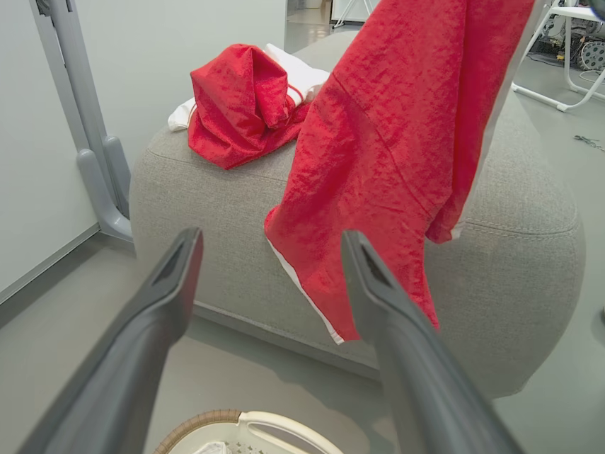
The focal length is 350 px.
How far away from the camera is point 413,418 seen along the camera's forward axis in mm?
68

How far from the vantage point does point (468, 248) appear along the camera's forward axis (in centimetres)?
33.3

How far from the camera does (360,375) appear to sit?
0.511 meters

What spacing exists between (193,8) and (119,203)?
47.1 centimetres

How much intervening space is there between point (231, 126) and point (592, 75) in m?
2.552

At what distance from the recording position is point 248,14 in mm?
988

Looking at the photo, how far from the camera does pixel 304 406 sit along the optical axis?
0.466m

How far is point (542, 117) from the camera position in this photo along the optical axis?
1652 mm

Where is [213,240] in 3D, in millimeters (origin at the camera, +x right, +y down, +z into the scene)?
(-104, 16, 401)

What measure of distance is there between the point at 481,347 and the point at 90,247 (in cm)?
68.6

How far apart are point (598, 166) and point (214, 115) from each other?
137.4 cm

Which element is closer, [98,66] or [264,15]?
[98,66]

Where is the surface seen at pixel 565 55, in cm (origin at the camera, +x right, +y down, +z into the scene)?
(138.2, -90.3, 192.1)

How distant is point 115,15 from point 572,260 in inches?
28.77

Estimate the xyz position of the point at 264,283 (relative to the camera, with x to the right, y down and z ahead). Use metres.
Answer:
(-0.045, 0.066, 0.407)

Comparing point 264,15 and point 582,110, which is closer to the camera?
point 264,15

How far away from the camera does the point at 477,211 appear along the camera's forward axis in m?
0.338

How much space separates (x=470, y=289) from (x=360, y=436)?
24.3 cm

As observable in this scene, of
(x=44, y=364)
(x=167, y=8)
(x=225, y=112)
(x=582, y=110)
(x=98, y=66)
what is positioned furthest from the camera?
(x=582, y=110)

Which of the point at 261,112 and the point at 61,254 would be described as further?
the point at 61,254

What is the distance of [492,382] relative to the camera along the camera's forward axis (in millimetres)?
385

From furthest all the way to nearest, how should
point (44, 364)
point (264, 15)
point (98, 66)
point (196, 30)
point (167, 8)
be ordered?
point (264, 15)
point (196, 30)
point (167, 8)
point (98, 66)
point (44, 364)

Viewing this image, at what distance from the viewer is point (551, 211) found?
341 millimetres
